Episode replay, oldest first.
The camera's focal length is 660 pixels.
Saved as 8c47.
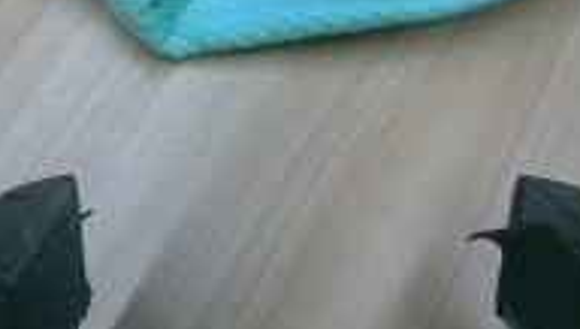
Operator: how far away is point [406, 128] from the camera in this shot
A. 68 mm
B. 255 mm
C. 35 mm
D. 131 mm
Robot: D.
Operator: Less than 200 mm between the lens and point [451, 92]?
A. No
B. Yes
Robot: B.
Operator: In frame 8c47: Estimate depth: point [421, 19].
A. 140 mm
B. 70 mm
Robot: A.
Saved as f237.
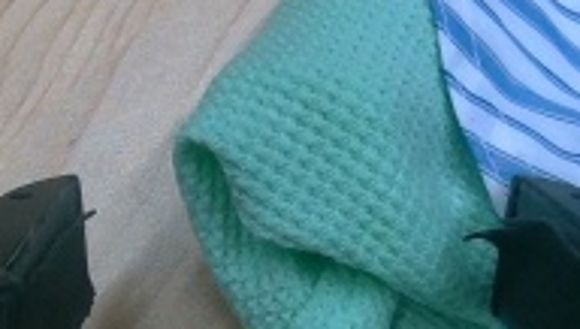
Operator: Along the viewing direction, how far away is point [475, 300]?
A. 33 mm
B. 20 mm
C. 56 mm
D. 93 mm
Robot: D.
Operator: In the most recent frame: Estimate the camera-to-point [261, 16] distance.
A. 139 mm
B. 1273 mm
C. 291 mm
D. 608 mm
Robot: A.
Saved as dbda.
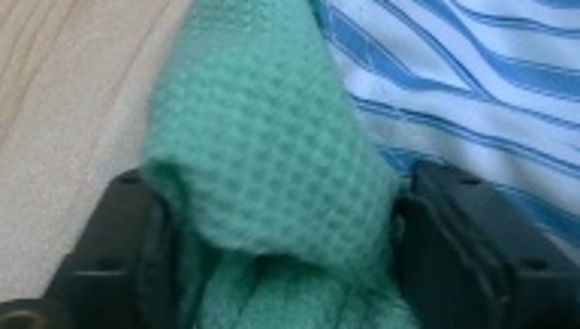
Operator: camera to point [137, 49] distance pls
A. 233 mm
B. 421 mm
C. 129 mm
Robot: C.
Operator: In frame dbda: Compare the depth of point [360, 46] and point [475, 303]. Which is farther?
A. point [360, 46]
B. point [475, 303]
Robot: A.
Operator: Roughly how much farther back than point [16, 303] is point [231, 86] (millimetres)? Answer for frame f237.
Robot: 21 mm
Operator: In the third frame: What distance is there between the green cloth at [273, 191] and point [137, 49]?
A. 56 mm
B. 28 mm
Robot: A.
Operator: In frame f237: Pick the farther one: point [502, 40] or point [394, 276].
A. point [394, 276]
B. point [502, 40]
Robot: B.
